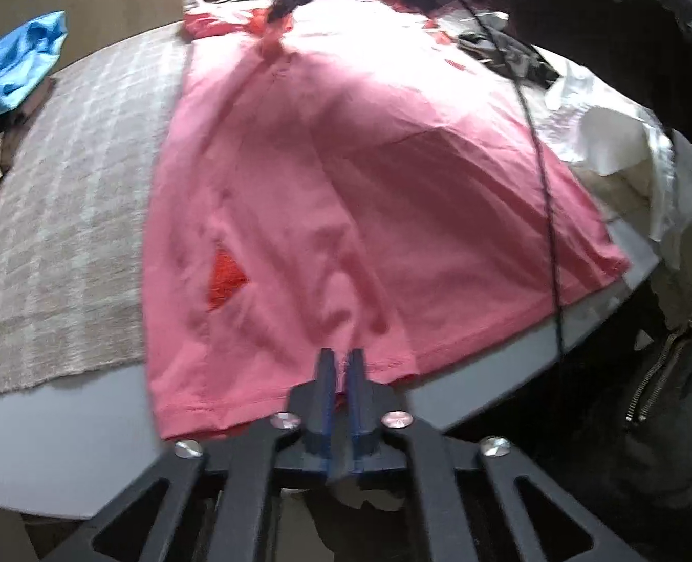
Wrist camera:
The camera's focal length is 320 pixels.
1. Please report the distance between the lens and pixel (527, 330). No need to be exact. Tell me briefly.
Pixel (527, 330) sits about 7 inches away.
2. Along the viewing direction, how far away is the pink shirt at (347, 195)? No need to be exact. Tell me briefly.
Depth: 7 inches.
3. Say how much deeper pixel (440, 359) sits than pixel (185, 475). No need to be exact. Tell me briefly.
The gap is 4 inches.
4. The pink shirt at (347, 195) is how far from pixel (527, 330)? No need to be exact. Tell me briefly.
Somewhere around 6 inches.
